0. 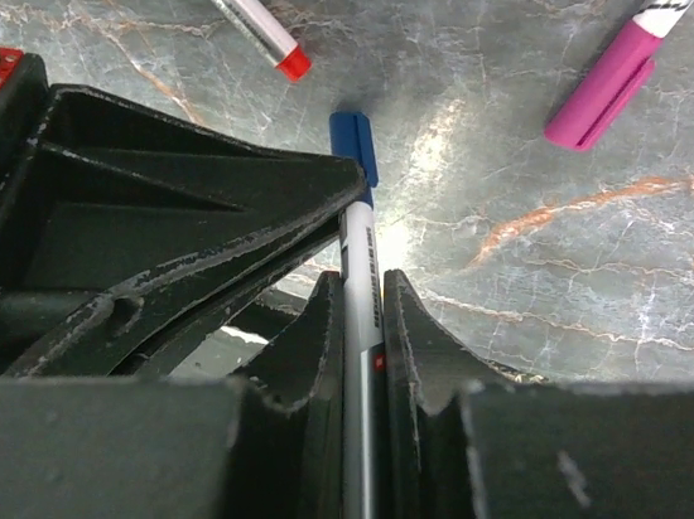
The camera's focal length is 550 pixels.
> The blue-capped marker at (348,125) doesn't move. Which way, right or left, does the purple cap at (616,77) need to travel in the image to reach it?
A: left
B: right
A
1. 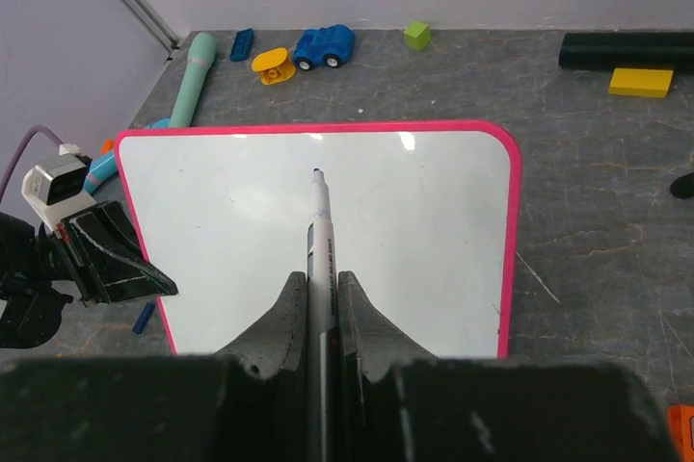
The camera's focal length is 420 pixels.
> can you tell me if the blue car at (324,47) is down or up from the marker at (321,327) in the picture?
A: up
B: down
A
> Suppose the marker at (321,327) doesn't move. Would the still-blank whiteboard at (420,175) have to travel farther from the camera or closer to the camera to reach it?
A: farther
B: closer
B
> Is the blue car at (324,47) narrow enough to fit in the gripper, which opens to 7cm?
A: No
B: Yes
B
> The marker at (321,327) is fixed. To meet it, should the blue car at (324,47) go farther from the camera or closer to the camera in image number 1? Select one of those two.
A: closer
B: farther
A
